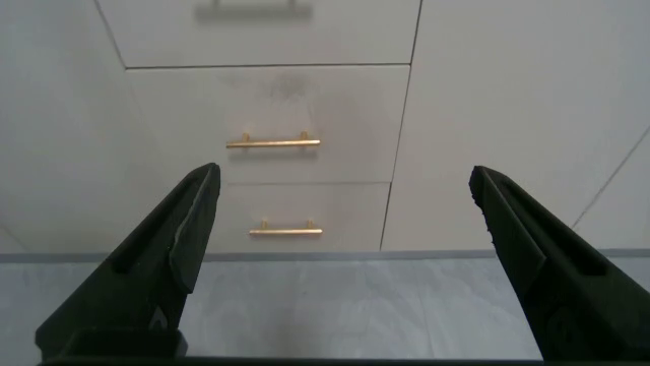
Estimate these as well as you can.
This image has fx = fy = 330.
<question>Please identify which of the surface at column 171, row 236 and the surface at column 581, row 159 is nearest the camera.</question>
<answer>The surface at column 171, row 236.</answer>
<question>Work out how far the surface at column 623, row 245 is from the surface at column 252, row 40. I need it in inches.</question>
<answer>The distance is about 37.7 in.</answer>
<question>Estimate depth: the surface at column 533, row 178. I need it in inches.</question>
<answer>Roughly 24.1 in from the viewpoint.</answer>
